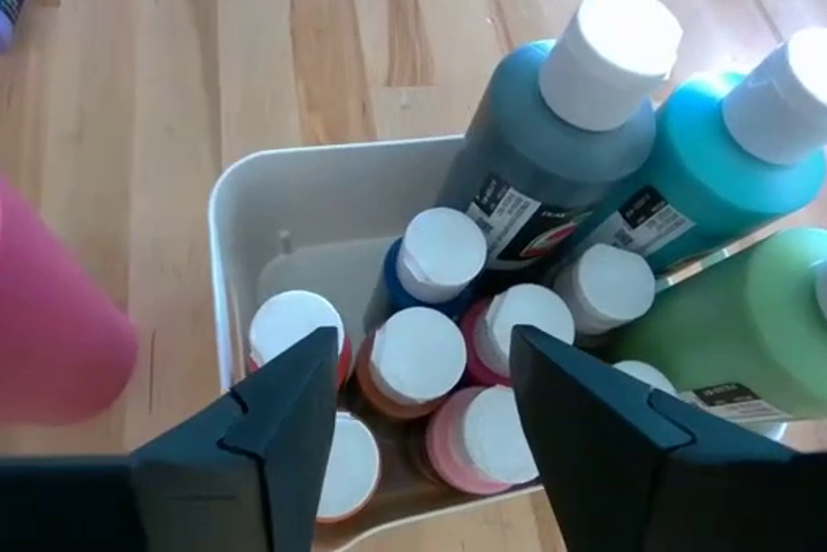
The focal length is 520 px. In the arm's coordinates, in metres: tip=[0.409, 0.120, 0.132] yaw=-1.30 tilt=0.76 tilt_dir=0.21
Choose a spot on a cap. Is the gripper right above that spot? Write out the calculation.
Cap: pixel (807, 95)
Where the gripper would land: (416, 384)
Offset right in the picture ≈ 0.087 m
Offset up in the picture ≈ 0.059 m
Picture right, in the arm's axes = (cos(yaw), sin(yaw)) = (cos(-1.30), sin(-1.30)) = (0.267, -0.964)
Picture up, in the arm's axes = (-sin(yaw), cos(yaw)) = (0.964, 0.267)
Move = offset right × picture right + offset up × picture up = 0.087 × (0.267, -0.964) + 0.059 × (0.964, 0.267) = (0.080, -0.068) m
New position = tip + move = (0.409, 0.120) + (0.080, -0.068) = (0.489, 0.052) m
Distance to move = √(0.080² + (-0.068)²) = 0.105 m
Lined up (within 0.02 m)? 0.105 ≥ 0.02, so no
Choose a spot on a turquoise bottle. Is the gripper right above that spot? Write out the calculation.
Turquoise bottle: pixel (730, 173)
Where the gripper would land: (416, 384)
Offset right in the picture ≈ 0.083 m
Offset up in the picture ≈ 0.054 m
Picture right, in the arm's axes = (cos(yaw), sin(yaw)) = (cos(-1.30), sin(-1.30)) = (0.267, -0.964)
Picture up, in the arm's axes = (-sin(yaw), cos(yaw)) = (0.964, 0.267)
Move = offset right × picture right + offset up × picture up = 0.083 × (0.267, -0.964) + 0.054 × (0.964, 0.267) = (0.074, -0.066) m
New position = tip + move = (0.409, 0.120) + (0.074, -0.066) = (0.483, 0.054) m
Distance to move = √(0.074² + (-0.066)²) = 0.099 m
Lined up (within 0.02 m)? 0.099 ≥ 0.02, so no
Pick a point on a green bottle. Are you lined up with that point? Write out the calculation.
Green bottle: pixel (764, 334)
Where the gripper would land: (416, 384)
Offset right in the picture ≈ 0.084 m
Offset up in the picture ≈ 0.009 m
Picture right, in the arm's axes = (cos(yaw), sin(yaw)) = (cos(-1.30), sin(-1.30)) = (0.267, -0.964)
Picture up, in the arm's axes = (-sin(yaw), cos(yaw)) = (0.964, 0.267)
Move = offset right × picture right + offset up × picture up = 0.084 × (0.267, -0.964) + 0.009 × (0.964, 0.267) = (0.031, -0.079) m
New position = tip + move = (0.409, 0.120) + (0.031, -0.079) = (0.440, 0.041) m
Distance to move = √(0.031² + (-0.079)²) = 0.085 m
Lined up (within 0.02 m)? 0.085 ≥ 0.02, so no
